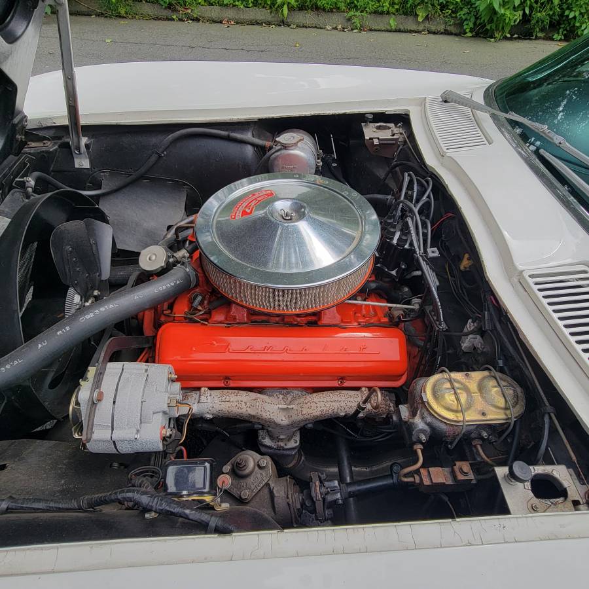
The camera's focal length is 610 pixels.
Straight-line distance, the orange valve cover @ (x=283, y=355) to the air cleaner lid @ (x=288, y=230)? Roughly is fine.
about 230 millimeters

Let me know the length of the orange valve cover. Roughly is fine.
about 466 millimeters

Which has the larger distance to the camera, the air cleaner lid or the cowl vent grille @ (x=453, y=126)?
the cowl vent grille

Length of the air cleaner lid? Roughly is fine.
about 340 millimeters

